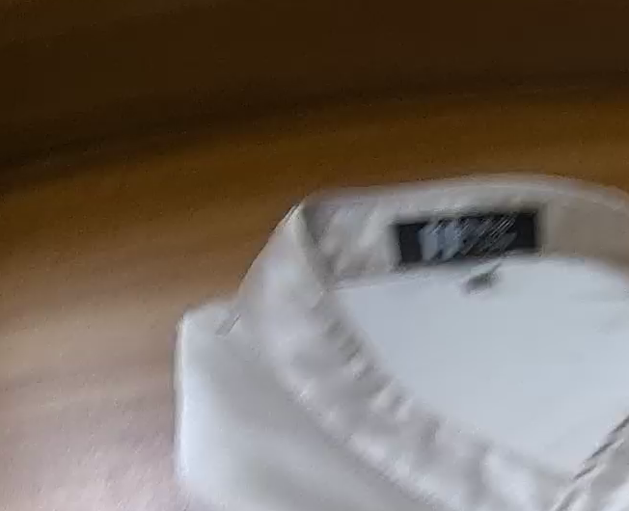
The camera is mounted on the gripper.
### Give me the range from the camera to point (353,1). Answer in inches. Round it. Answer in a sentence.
The distance between the lens and point (353,1) is 9in.

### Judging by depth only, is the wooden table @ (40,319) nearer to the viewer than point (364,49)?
yes

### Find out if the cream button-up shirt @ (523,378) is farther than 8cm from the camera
yes

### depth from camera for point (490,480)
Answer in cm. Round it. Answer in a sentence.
In camera coordinates, point (490,480) has a depth of 18cm.

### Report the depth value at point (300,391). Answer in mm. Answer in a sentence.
From the lens, point (300,391) is about 196mm away.

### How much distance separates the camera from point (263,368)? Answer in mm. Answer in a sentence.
Point (263,368) lies at roughly 198mm from the camera.

